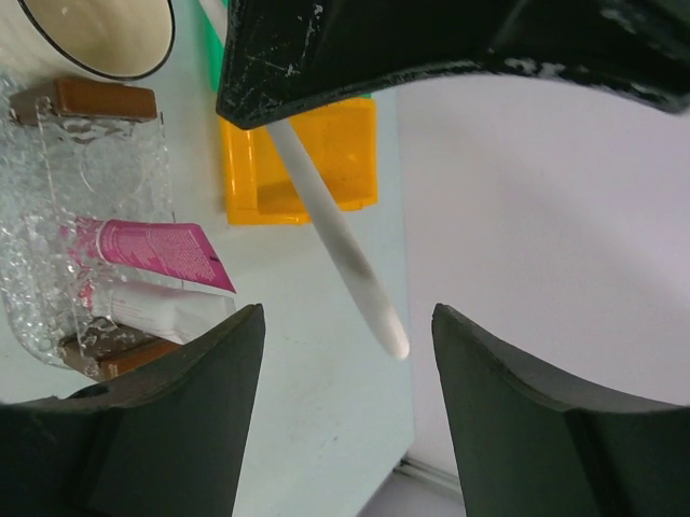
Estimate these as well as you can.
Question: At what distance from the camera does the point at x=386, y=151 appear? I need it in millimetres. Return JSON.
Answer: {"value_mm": 650}

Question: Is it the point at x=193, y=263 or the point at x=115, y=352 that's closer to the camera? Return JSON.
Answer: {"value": "point at x=193, y=263"}

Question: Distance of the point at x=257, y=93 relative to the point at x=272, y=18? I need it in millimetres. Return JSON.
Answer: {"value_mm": 22}

